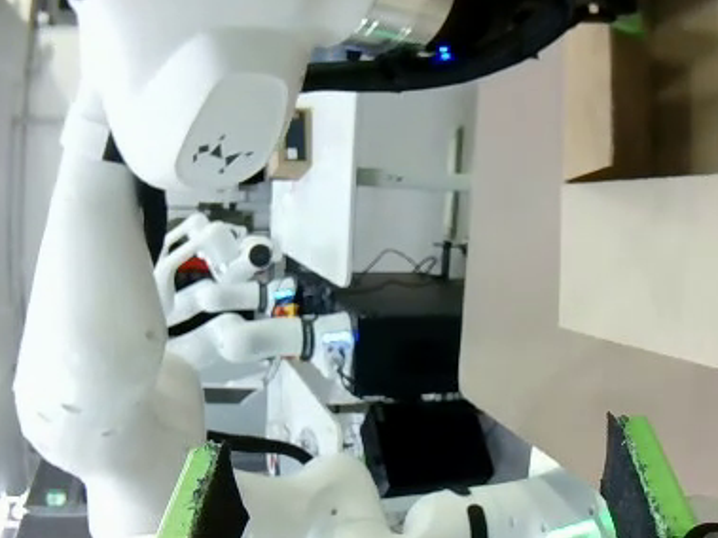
Where along the depth axis is the surface at [319, 345], counting from the camera?
A) 7.531 m
B) 3.867 m
C) 1.986 m
D) 14.666 m
C) 1.986 m
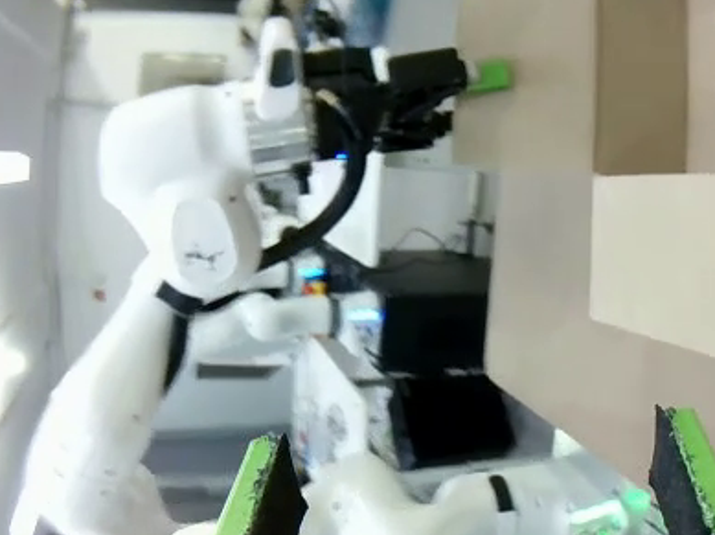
Where along the depth axis is the surface at [282, 320], counting from the camera?
A) 1.906 m
B) 1.198 m
A) 1.906 m
